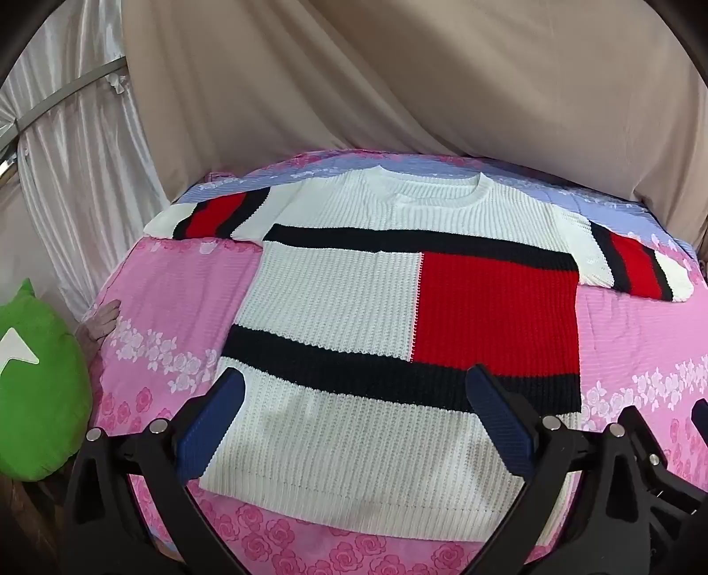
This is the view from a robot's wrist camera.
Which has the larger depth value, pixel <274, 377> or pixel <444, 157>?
pixel <444, 157>
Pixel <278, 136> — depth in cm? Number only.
60.0
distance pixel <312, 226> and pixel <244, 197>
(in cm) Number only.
22.1
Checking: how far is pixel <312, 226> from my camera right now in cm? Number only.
44.0
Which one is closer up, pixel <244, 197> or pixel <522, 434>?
pixel <522, 434>
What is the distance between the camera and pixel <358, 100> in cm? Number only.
49.3
